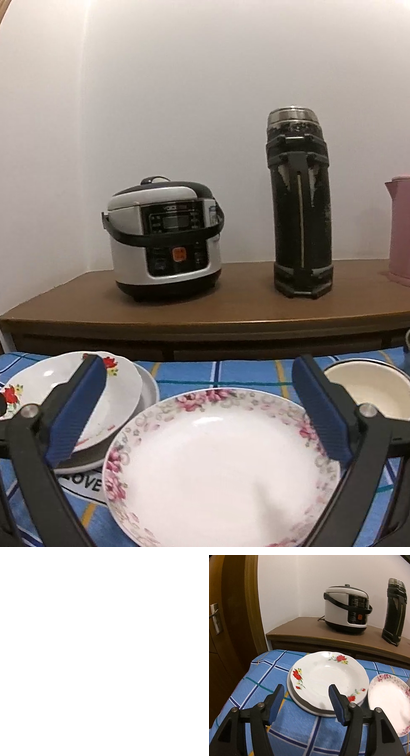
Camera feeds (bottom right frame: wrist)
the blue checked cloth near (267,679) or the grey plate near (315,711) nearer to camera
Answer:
Closer: the grey plate
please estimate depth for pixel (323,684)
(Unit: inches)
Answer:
Estimated at 8.3 in.
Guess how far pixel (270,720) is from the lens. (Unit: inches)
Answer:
Estimated at 2.4 in.
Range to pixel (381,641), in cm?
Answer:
Approximately 33.2 cm.
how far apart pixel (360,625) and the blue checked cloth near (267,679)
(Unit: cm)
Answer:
38.1 cm or so.
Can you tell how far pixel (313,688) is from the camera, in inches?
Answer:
It's about 8.0 in away.
